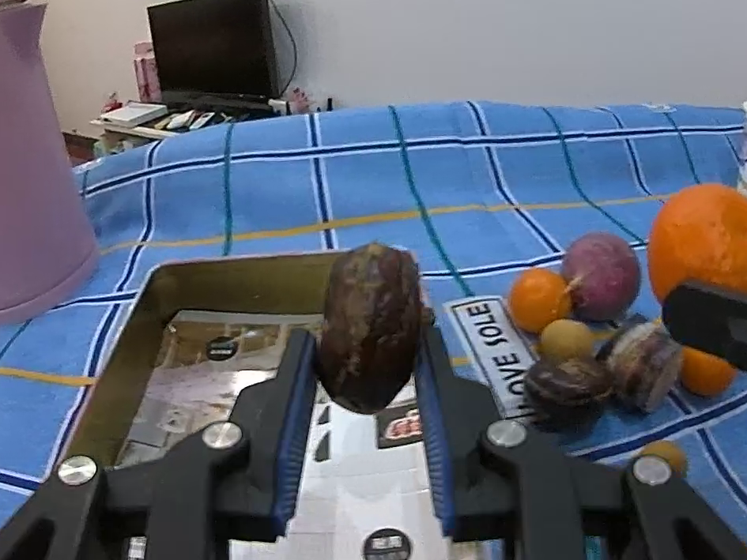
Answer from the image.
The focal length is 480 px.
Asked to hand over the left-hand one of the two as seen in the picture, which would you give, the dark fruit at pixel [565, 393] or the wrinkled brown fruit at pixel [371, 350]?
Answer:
the wrinkled brown fruit
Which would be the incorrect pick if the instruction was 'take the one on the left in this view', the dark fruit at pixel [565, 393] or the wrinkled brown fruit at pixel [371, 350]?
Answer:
the dark fruit
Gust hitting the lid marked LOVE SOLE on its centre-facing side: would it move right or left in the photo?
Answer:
right
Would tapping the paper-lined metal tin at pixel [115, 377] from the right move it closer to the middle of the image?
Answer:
no
